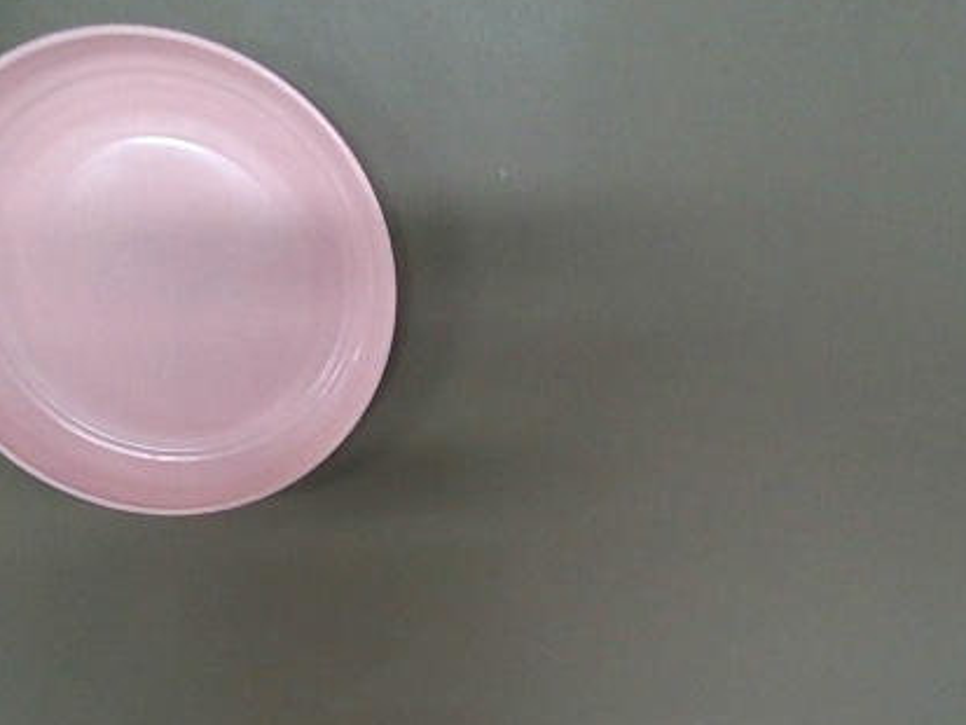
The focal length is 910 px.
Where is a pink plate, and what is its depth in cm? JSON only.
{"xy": [146, 256], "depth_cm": 38.3}
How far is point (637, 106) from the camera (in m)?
0.37
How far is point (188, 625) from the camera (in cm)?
45.9
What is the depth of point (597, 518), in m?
0.45
